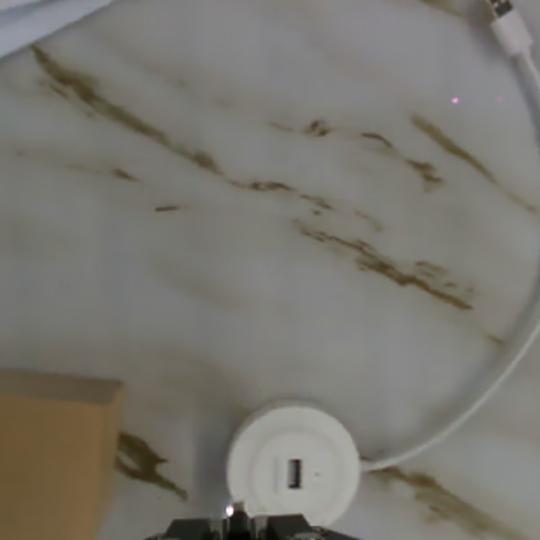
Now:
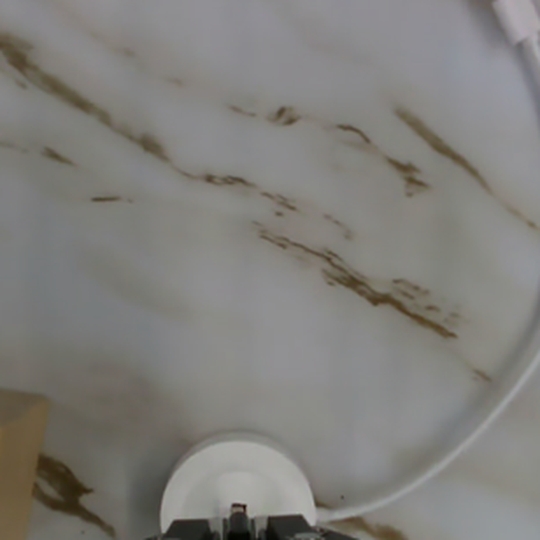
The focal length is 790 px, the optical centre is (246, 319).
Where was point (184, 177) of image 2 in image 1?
[234, 186]
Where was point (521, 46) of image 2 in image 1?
[516, 59]
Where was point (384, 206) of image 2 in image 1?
[405, 200]
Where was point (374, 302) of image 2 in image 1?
[401, 283]
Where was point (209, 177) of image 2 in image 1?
[255, 185]
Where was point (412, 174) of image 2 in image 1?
[429, 172]
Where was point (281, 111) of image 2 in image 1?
[314, 124]
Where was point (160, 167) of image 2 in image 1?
[212, 179]
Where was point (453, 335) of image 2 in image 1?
[469, 307]
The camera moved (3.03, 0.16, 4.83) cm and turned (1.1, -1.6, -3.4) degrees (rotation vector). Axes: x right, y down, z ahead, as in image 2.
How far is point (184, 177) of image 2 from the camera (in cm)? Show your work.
Same point in image 1: (234, 186)
Lens distortion: small
Corrected for the turn = (234, 186) rotated by (-1.1, 1.6, 3.4) degrees = (263, 202)
Disparity in x = 263 − 184 = 79 px
Pixels from centre = 263 − 246 = 17 px
Depth = (focal length × move right − pixels from centre × move ahead) / disparity = (790 × 3.03 − 17 × 4.83) / 79 = (2393.7 − 82.11) / 79 = 2311.59 / 79 = 29.3 cm
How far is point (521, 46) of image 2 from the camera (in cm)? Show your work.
Same point in image 1: (516, 59)
Lens distortion: small
Corrected for the turn = (516, 59) rotated by (-1.1, 1.6, 3.4) degrees = (554, 90)
Disparity in y = 90 − 46 = 44 px
Pixels from centre = 90 − 319 = -229 px
Depth = (focal length × move down − pixels from centre × move ahead) / disparity = (790 × 0.16 − (-229) × 4.83) / 44 = (126.4 − (-1106.07)) / 44 = 1232.47 / 44 = 28.0 cm
